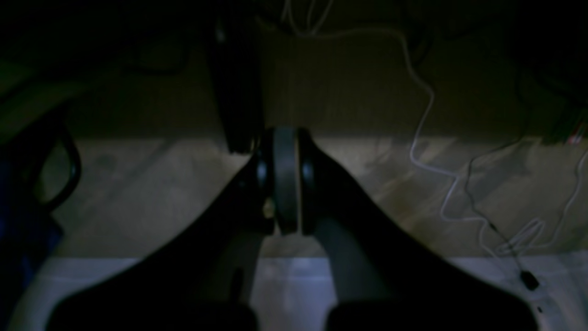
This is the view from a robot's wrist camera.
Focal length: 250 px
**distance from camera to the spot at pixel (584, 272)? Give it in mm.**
I'd estimate 925 millimetres.

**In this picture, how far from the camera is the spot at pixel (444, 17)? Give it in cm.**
I'd say 50.2 centimetres.

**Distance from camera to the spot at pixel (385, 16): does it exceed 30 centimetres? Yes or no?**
Yes

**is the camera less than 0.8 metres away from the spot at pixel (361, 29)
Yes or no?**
Yes

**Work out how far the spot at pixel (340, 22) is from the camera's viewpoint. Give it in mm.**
Maybe 502 millimetres.

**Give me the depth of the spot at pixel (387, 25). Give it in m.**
About 0.509 metres.

